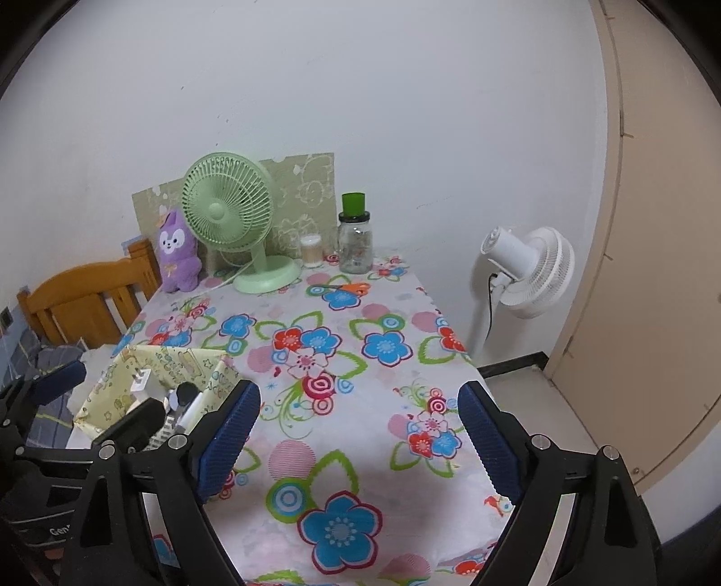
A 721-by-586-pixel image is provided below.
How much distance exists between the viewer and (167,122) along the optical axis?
477mm

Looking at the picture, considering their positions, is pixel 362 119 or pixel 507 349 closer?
pixel 362 119

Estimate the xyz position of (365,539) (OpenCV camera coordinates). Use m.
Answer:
(0.007, 0.229, 0.206)

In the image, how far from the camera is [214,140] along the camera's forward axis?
21.44 inches

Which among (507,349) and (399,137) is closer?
(399,137)

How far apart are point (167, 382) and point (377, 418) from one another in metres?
0.31

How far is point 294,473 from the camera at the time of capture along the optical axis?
0.890 ft

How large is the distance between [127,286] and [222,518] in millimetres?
808

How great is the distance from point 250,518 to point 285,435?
0.12 metres

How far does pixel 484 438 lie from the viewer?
0.278 ft

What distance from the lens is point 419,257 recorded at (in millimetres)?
828

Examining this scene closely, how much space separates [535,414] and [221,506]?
1.32m

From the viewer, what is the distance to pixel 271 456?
0.29 meters

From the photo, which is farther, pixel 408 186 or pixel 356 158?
pixel 408 186

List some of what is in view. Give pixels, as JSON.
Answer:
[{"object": "box", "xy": [107, 396]}]

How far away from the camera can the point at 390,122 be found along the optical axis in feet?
1.95

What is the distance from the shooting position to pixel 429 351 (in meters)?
0.43

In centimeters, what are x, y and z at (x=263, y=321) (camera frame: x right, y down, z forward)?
(-18.4, 2.4, 52.0)
